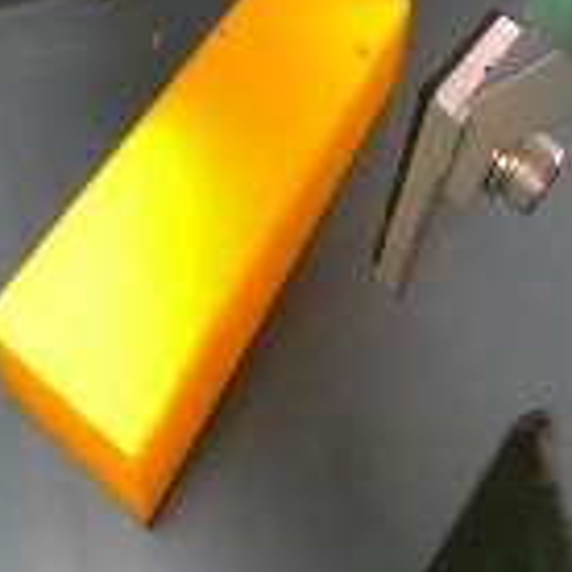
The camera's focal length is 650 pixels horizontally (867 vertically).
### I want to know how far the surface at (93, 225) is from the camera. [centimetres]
16.6 cm

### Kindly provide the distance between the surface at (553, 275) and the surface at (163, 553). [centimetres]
13.5 cm

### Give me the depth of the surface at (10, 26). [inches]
9.7 in

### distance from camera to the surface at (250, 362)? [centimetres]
19.0 cm

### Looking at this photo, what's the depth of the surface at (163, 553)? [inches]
6.4 in

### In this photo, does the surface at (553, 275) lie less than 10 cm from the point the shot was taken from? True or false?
false

